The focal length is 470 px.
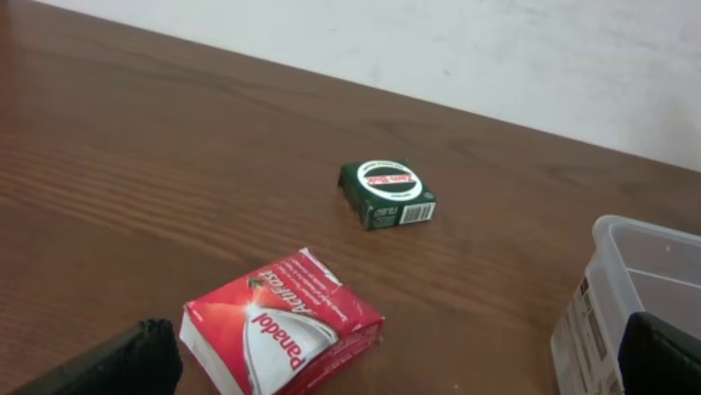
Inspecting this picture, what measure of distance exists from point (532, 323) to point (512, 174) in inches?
8.16

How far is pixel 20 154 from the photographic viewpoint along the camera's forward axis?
0.38m

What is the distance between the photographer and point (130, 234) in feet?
1.09

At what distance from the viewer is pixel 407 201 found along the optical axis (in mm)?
376

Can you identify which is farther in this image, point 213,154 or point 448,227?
point 213,154

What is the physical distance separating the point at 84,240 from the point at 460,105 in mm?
451

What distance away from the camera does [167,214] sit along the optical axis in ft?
1.17

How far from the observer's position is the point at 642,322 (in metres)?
0.08

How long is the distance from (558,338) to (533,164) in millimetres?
273

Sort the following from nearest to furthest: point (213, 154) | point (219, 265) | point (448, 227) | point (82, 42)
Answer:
point (219, 265)
point (448, 227)
point (213, 154)
point (82, 42)

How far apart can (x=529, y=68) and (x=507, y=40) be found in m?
0.04

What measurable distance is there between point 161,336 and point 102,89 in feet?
1.53

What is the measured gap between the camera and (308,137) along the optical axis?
1.574 feet

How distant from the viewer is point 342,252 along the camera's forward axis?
1.160 ft

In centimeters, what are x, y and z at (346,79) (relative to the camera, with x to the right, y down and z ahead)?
(-0.3, -15.6, 61.2)

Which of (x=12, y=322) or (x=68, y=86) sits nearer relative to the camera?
(x=12, y=322)

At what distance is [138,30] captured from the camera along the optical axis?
622 millimetres

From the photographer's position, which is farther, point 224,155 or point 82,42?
point 82,42

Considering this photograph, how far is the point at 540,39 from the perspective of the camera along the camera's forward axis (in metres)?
0.53

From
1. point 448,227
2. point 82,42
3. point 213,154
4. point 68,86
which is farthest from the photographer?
point 82,42

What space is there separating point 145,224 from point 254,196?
8.4 centimetres

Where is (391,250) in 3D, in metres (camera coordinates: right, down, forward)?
(0.033, 0.041, 0.364)

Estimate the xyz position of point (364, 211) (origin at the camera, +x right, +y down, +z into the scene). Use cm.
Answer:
(1.2, 1.1, 37.3)
